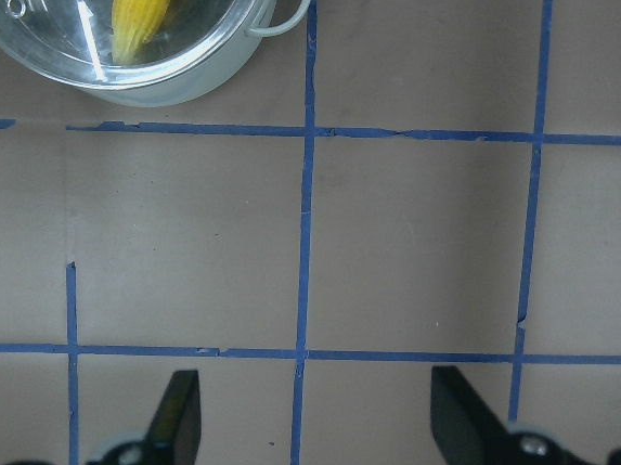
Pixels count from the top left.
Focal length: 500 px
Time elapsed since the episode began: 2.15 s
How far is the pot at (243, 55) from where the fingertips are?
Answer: roughly 0.342 meters
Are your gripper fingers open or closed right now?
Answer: Open.
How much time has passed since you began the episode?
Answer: 2.15 s
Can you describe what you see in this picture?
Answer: A metal pot with a clear lid and something yellow visible inside it sits on a brownish surface marked with a grid of blue tape, with two dark gripper fingers at the bottom edge.
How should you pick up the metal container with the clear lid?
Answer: By its side handle, keeping it level.
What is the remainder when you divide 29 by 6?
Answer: The remainder is 5.
